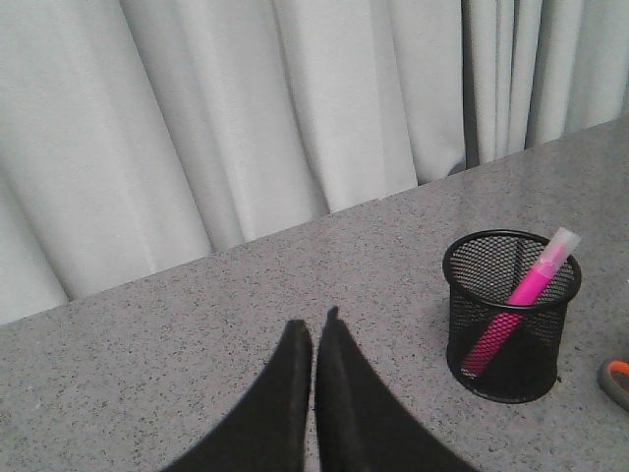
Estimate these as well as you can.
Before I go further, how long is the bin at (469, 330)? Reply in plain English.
close to 5.0 inches
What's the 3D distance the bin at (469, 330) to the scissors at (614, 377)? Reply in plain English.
Just about 4.6 inches.
